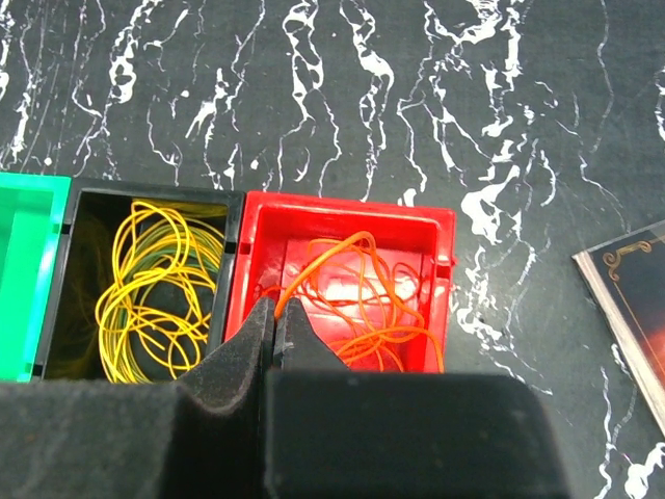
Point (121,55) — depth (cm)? 38.4 cm
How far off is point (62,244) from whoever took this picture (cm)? 27.3 cm
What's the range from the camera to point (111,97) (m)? 0.379 m
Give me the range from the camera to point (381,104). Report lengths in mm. 348 mm
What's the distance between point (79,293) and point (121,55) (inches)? 8.8 in
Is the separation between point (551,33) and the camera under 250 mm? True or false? False
